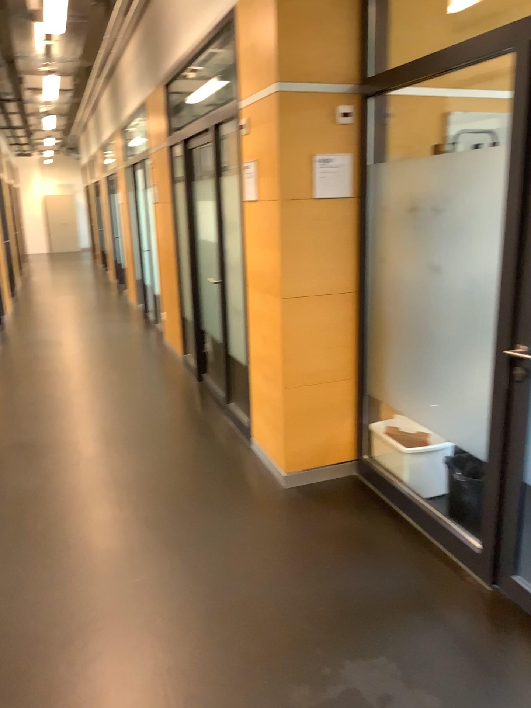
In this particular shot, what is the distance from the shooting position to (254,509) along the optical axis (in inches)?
122

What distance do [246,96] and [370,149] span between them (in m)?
0.71

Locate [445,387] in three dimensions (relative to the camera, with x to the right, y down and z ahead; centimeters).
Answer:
(80, 18, 260)

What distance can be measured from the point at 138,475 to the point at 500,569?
80.5 inches

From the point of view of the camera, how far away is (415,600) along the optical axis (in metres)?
2.38

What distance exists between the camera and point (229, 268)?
3.65 metres

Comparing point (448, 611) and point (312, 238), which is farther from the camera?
point (312, 238)

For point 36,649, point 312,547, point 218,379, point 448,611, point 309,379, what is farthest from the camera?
point 218,379

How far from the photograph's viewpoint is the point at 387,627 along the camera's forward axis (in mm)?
2229

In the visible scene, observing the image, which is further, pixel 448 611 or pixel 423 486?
pixel 423 486

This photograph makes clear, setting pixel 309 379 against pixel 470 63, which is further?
pixel 309 379

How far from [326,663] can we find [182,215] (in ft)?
12.3

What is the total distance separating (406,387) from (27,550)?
1993mm

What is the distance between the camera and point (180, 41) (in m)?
4.14

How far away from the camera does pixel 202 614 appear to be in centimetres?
232

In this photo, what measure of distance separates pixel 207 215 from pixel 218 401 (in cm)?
134

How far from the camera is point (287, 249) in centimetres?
308

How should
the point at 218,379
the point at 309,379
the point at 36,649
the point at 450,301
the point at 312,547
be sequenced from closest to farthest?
the point at 36,649, the point at 450,301, the point at 312,547, the point at 309,379, the point at 218,379

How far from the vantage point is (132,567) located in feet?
8.62

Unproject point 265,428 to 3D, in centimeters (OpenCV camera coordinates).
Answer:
(1, 47, 333)

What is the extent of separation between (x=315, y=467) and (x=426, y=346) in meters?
1.06

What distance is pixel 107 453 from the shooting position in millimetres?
3822

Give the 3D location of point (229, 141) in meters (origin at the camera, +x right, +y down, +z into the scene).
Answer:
(-0.22, -1.30, 3.73)
